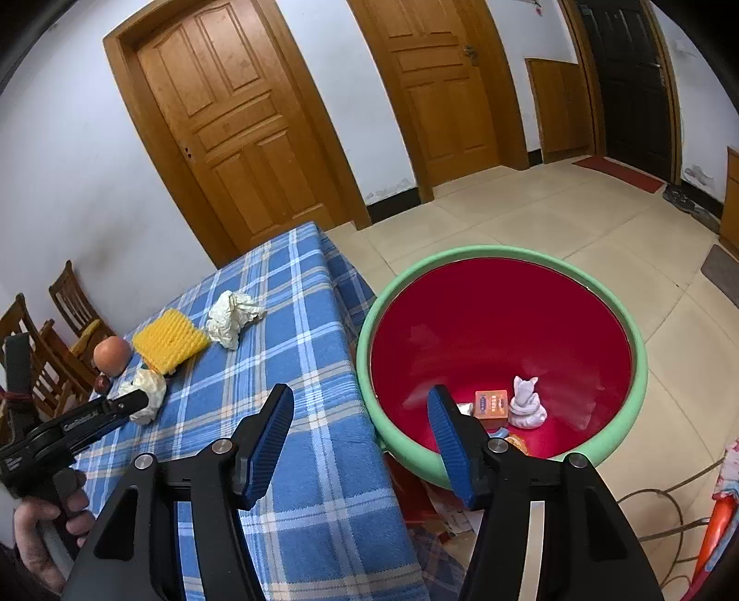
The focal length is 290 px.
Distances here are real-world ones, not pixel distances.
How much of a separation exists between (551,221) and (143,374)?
1.592 meters

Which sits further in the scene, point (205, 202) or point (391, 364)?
point (205, 202)

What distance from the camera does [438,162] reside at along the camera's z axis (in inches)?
68.93

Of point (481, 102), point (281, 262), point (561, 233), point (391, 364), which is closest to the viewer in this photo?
point (391, 364)

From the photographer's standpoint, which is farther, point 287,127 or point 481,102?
point 481,102

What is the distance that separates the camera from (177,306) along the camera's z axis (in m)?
0.433

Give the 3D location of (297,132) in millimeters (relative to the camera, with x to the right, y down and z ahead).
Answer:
(-396, -1094, 1423)

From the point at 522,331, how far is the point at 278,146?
169.2 cm

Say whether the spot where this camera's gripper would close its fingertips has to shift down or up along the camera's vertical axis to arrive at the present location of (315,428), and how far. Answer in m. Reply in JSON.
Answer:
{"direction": "down", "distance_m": 0.039}

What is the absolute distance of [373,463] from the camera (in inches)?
5.89

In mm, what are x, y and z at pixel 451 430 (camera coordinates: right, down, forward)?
(30, 38, 87)

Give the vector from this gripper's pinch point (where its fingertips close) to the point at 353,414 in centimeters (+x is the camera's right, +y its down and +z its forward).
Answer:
(-0.7, 2.7, 4.8)

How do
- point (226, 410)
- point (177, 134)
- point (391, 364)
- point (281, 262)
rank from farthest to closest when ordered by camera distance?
point (177, 134) > point (281, 262) > point (391, 364) > point (226, 410)

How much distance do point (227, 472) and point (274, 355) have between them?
0.604ft

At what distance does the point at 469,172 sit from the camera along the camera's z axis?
1.846 metres

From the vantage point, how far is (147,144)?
99.4 centimetres

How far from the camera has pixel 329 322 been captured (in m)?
0.251

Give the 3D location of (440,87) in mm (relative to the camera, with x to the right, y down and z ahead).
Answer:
(519, -1529, 1406)

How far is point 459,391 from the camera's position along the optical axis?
39.3cm

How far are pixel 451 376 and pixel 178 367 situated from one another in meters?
0.356

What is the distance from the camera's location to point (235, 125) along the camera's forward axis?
1.292 m

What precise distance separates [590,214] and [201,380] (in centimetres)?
171.2

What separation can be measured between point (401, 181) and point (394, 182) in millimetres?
49

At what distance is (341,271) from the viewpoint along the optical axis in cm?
49.4

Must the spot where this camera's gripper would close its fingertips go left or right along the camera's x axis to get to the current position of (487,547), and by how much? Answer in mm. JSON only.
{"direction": "right", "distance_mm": 25}

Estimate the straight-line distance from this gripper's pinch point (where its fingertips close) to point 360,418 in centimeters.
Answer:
5.3
